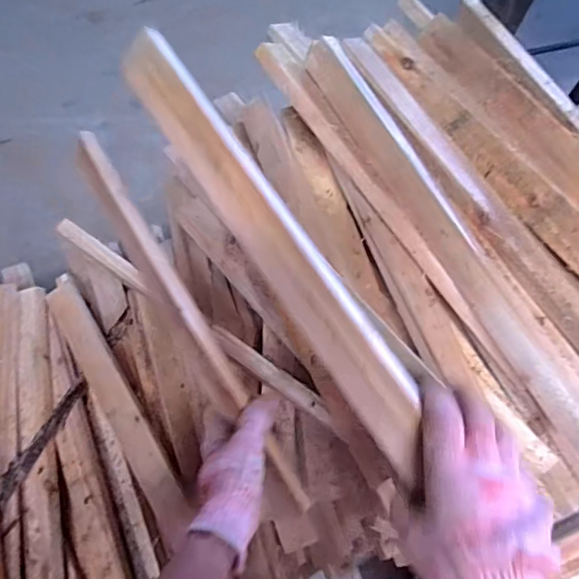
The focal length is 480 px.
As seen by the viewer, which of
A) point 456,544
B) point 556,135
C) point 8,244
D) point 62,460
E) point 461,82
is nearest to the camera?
point 456,544

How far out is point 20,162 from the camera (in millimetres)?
1702

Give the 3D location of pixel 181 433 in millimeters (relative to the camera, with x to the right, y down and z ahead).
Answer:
(-146, 194, 643)

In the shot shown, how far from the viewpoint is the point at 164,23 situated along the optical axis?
1.834m

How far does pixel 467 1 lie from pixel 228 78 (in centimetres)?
159.5

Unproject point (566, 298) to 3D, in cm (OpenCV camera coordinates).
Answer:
(26.4, 0.8, 45.5)

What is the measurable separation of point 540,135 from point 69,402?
0.684m

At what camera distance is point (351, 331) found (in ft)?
1.173

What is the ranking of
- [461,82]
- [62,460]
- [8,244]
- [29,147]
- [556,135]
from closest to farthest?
1. [556,135]
2. [461,82]
3. [62,460]
4. [8,244]
5. [29,147]

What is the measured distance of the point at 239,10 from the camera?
6.401 feet

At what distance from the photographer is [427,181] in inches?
19.79

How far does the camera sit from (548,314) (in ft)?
1.503

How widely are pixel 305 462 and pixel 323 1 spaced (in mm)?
2016

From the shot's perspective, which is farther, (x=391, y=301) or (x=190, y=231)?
(x=190, y=231)

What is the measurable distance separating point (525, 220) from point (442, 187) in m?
0.091

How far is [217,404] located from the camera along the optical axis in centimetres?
49.5

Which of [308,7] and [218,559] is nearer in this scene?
[218,559]

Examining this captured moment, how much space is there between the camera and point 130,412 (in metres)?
0.638

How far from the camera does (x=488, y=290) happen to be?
48.0 cm

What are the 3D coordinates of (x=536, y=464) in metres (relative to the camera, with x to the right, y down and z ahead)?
(0.240, 0.169, 0.463)

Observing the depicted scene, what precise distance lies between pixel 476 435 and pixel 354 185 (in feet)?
1.033

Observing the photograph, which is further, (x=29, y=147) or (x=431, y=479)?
(x=29, y=147)

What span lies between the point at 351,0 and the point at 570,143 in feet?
5.974
